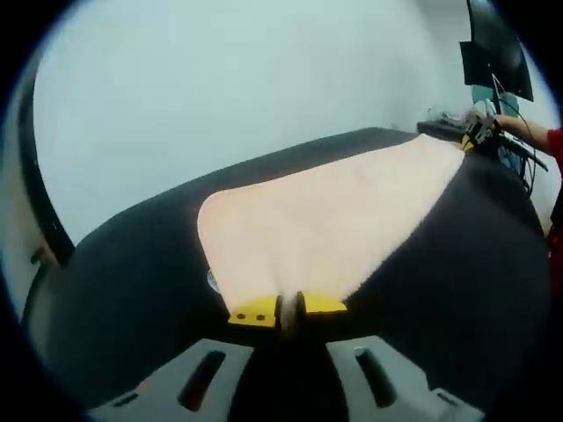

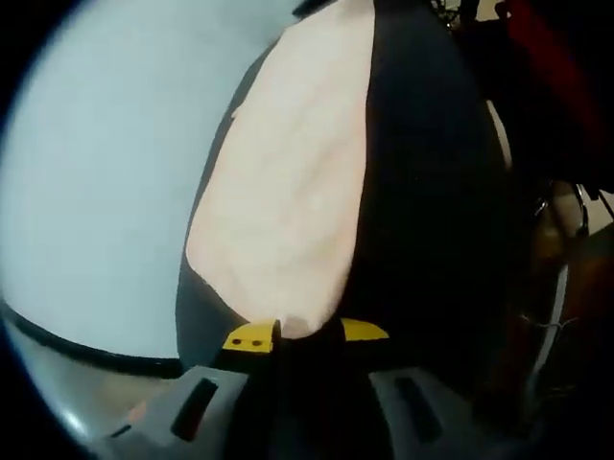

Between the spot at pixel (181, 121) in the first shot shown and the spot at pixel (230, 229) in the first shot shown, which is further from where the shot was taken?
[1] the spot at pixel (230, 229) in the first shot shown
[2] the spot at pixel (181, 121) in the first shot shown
2
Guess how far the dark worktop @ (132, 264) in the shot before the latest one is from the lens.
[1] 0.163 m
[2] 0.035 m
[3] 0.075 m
1
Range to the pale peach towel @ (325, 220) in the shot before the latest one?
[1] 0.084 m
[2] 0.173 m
2
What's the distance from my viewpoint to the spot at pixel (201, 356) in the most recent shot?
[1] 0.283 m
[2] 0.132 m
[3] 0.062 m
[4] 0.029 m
1
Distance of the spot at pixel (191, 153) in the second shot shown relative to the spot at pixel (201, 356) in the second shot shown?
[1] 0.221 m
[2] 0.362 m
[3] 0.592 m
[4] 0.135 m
3
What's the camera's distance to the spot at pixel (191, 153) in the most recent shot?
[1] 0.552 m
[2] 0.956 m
1
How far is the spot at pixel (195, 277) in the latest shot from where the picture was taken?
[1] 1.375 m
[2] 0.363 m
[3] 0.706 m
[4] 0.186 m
2
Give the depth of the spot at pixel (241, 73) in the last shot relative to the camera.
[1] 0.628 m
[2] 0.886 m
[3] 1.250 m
1
